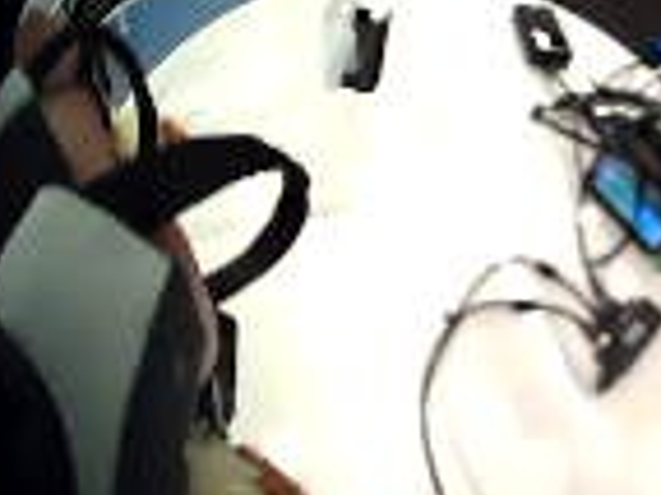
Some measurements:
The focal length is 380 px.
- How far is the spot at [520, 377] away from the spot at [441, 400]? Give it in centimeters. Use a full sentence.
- The spot at [520, 377] and the spot at [441, 400] sit about 7.5 cm from each other.
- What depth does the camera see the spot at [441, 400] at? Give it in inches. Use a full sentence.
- The spot at [441, 400] sits 12.5 in from the camera.
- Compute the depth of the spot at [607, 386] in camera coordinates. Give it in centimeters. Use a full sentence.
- The spot at [607, 386] is at a depth of 26.0 cm.
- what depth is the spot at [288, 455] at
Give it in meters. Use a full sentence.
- The camera is separated from the spot at [288, 455] by 0.349 m.
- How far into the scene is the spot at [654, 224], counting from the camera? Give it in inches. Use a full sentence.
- From where the picture was taken, the spot at [654, 224] is about 11.0 in away.
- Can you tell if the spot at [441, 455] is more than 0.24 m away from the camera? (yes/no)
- yes
